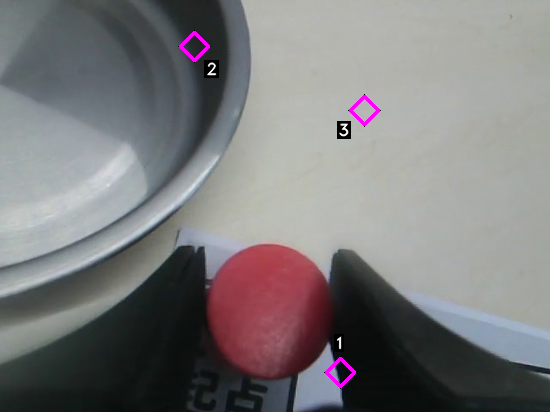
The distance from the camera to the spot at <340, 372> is 10.5 cm.
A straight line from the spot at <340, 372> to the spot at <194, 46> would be 13.6 cm long.
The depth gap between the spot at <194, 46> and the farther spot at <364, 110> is 3.5 cm.
